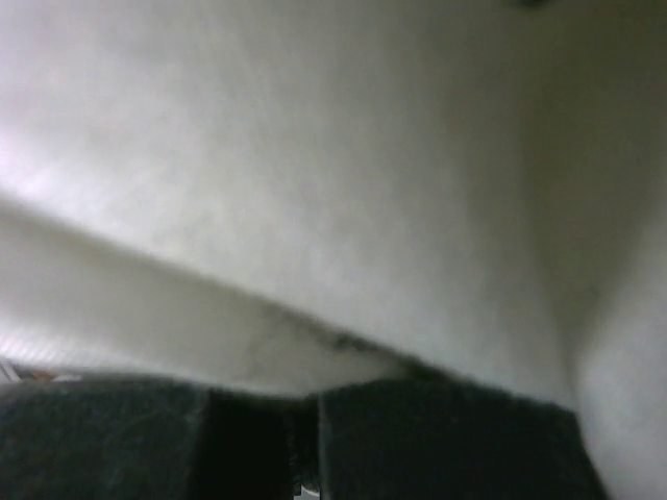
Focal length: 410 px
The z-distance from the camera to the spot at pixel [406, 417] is 31 mm.
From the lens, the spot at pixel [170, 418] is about 37 mm away.
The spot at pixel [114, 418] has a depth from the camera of 31 mm.
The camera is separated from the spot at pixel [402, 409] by 31 mm.
